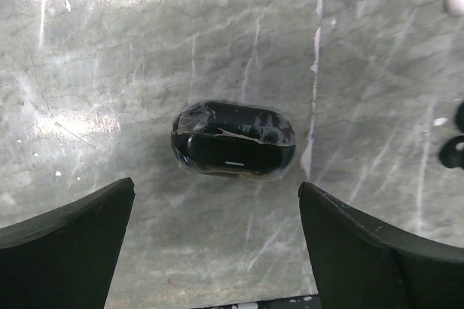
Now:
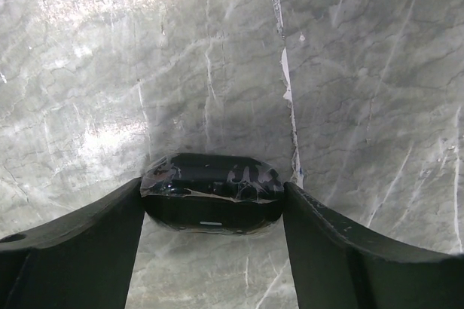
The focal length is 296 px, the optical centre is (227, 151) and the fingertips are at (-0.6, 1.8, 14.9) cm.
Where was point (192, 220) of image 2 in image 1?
[218, 159]
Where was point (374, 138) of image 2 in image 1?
[372, 114]
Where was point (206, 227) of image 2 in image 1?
[229, 167]
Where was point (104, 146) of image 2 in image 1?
[148, 88]
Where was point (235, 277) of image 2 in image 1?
[238, 232]
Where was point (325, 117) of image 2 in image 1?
[338, 91]
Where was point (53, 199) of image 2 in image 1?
[83, 135]
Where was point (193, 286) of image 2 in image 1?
[197, 238]
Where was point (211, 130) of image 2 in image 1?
[247, 88]
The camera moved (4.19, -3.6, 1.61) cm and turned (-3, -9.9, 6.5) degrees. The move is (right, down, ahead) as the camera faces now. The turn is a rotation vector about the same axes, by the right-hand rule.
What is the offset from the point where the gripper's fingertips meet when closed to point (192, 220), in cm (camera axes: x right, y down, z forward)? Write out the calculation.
Same point in image 1: (218, 159)
Lens distortion: small
With the camera's turn undone = (218, 159) rotated by (3, 9.9, -6.5) degrees = (269, 142)
Parallax in y = 142 - 220 = -78 px
Pixels from centre = 142 - 151 = -9 px
Depth = (focal length * move down - pixels from centre * move ahead) / parallax = (296 * (-3.6) - (-9) * 1.61) / (-78) = (-1065.6 - (-14.49)) / (-78) = -1051.11 / (-78) = 13.5 cm
Right of the camera = (x - centre x) * depth / focal length = (192 - 227) * 13.5 / 296 = -1.6 cm
Down from the camera = (y - centre y) * depth / focal length = (220 - 151) * 13.5 / 296 = 3.1 cm
From the fingertips = (right, down, depth) - fingertips = (-1.6, 3.1, 13.5) - (-0.6, 1.8, 14.9) = (-1.0, 1.3, -1.4) cm
Between the fingers? yes
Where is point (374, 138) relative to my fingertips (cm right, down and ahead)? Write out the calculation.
Same point in image 1: (372, 114)
Lens distortion: small
With the camera's turn undone = (372, 114) rotated by (3, 9.9, -6.5) degrees = (437, 72)
Parallax in y = 72 - 138 = -66 px
Pixels from centre = 72 - 151 = -79 px
Depth = (focal length * move down - pixels from centre * move ahead) / parallax = (296 * (-3.6) - (-79) * 1.61) / (-66) = (-1065.6 - (-127.19)) / (-66) = -938.41 / (-66) = 14.2 cm
Right of the camera = (x - centre x) * depth / focal length = (374 - 227) * 14.2 / 296 = 7.1 cm
Down from the camera = (y - centre y) * depth / focal length = (138 - 151) * 14.2 / 296 = -0.6 cm
From the fingertips = (right, down, depth) - fingertips = (7.1, -0.6, 14.2) - (-0.6, 1.8, 14.9) = (7.7, -2.4, -0.7) cm
Between the fingers? no
